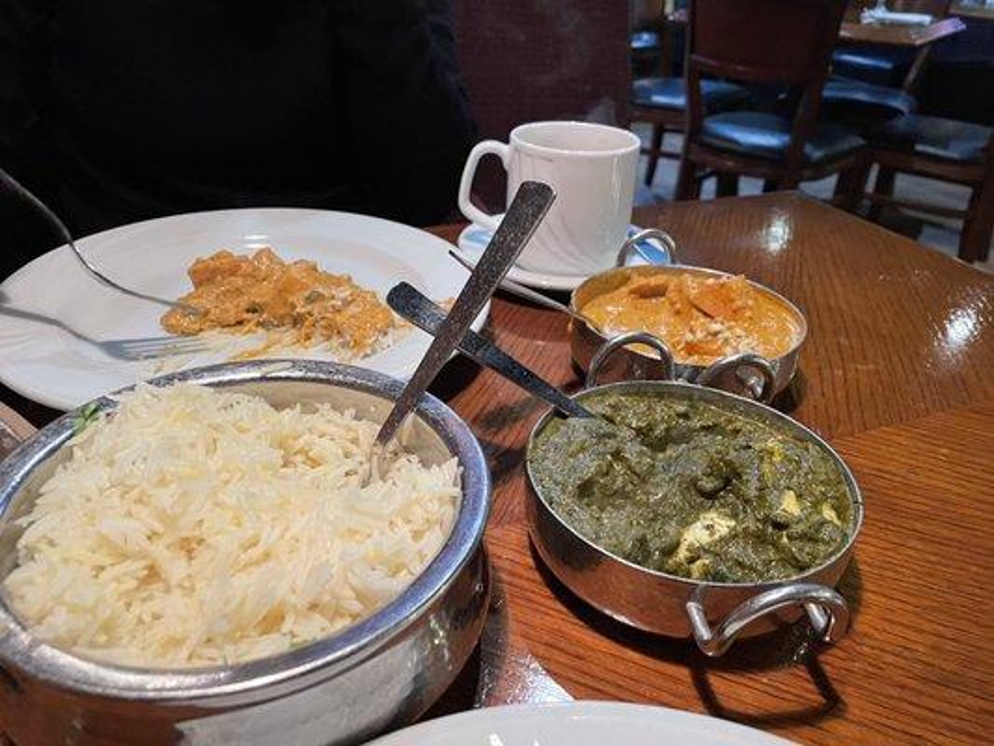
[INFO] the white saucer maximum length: 14 cm.
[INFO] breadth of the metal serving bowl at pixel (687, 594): 13 cm.
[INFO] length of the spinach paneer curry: 14 cm.
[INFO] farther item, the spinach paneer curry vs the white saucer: The white saucer.
